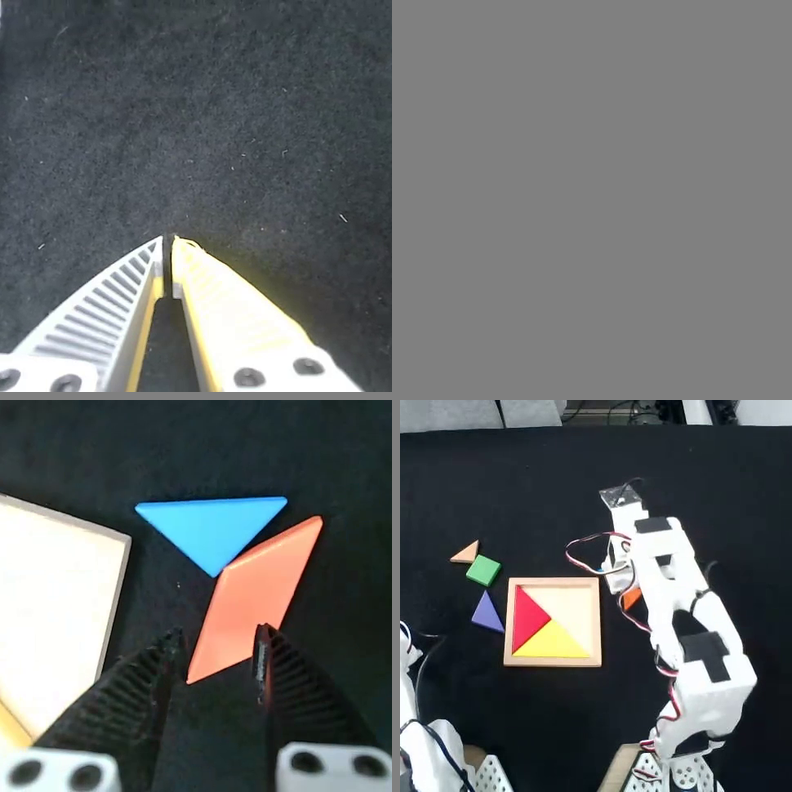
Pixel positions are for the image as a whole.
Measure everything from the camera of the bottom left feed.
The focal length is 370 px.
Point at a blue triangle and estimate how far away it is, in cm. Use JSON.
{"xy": [212, 526], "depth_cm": 12.0}
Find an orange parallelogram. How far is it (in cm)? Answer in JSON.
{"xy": [252, 597], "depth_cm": 13.1}
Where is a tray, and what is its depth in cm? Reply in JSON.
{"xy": [35, 597], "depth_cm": 13.8}
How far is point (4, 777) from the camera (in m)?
0.071
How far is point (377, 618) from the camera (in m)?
0.138
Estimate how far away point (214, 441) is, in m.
0.116
